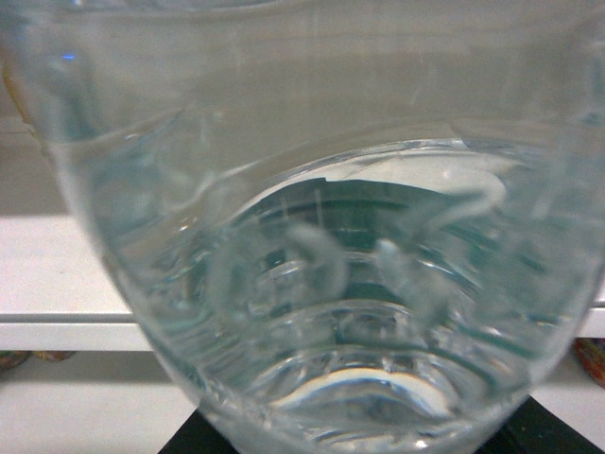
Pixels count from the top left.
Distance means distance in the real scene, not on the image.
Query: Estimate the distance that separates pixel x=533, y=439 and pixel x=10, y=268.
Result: 0.433 metres.
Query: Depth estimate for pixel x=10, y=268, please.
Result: 0.351 metres.
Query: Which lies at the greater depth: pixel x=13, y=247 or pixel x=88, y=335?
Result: Pixel x=13, y=247.
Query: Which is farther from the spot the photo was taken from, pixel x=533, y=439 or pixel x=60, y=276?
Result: Pixel x=60, y=276.
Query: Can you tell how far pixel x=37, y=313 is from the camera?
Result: 0.308 metres.
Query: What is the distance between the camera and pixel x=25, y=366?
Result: 0.608 metres.
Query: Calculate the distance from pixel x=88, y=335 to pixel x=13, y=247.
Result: 0.154 metres.
